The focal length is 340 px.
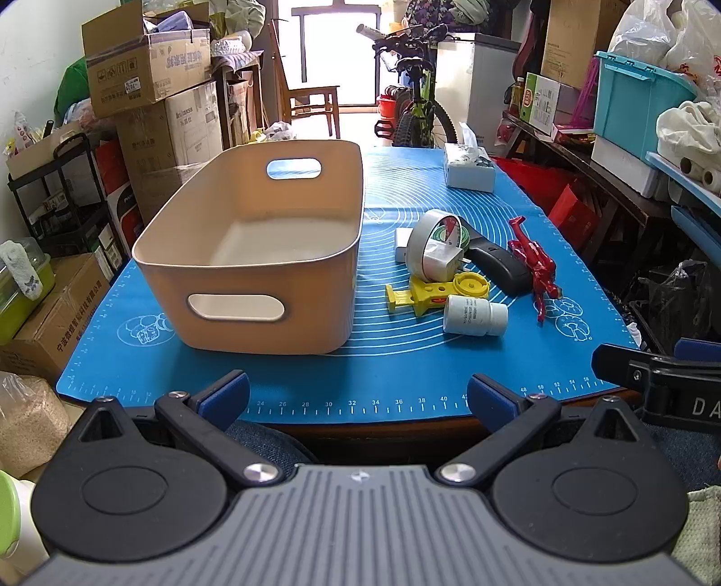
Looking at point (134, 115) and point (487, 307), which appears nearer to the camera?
point (487, 307)

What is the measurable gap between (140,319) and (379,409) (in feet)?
0.955

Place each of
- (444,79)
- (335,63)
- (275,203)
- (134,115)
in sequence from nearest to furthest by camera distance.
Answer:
(275,203)
(134,115)
(444,79)
(335,63)

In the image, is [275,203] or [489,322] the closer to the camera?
[489,322]

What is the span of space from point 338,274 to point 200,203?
243 millimetres

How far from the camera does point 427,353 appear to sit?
31.0 cm

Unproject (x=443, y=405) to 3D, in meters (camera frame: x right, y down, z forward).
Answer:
(0.068, 0.093, 0.268)

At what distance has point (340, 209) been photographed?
0.484 m

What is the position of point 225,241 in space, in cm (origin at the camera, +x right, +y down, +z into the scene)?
(-18.9, -7.5, 43.7)

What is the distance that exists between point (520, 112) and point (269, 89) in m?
1.545

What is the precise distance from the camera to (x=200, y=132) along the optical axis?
1.064m

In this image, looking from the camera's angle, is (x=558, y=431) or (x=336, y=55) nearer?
(x=558, y=431)

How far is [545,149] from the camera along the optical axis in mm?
1206

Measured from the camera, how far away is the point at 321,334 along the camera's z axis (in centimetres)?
28.0

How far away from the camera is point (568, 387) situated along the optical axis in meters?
0.273

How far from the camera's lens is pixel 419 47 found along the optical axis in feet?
4.074

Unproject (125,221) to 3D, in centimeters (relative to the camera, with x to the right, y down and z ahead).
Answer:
(-91.7, -28.7, 104.8)

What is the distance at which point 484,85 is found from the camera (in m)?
1.322

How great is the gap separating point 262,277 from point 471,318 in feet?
0.626

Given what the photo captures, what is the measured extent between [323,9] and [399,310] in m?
3.302

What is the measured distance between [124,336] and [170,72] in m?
0.952

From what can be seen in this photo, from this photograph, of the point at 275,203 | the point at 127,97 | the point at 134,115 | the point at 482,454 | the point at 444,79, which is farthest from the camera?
the point at 444,79

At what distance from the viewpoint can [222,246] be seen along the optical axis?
42.6 cm
